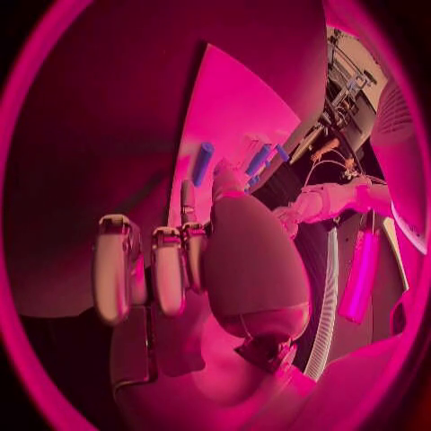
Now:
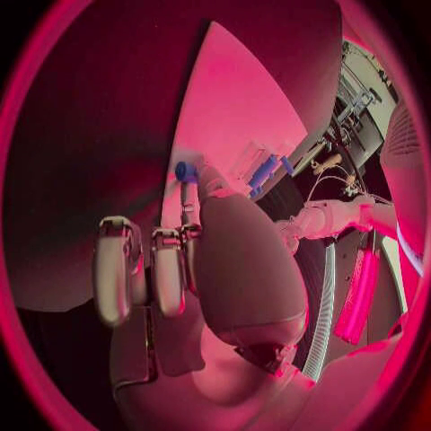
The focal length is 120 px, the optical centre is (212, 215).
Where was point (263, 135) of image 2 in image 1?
[257, 128]
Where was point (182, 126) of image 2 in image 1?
[187, 130]
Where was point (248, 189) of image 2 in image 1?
[246, 179]
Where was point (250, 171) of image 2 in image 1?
[246, 160]
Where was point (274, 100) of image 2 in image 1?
[264, 97]
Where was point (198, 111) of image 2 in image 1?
[199, 117]
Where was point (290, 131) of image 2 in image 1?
[283, 122]
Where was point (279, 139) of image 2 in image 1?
[273, 130]
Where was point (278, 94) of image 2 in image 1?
[268, 92]
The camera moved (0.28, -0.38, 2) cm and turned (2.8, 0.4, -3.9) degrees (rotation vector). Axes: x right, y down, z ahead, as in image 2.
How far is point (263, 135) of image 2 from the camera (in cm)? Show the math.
Match in image 1: (257, 128)
Lens distortion: too large to triangulate
Estimated depth ≈ 15.0 cm
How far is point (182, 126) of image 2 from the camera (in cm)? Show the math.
Match in image 1: (187, 130)
Lens distortion: too large to triangulate
Estimated depth ≈ 7.8 cm
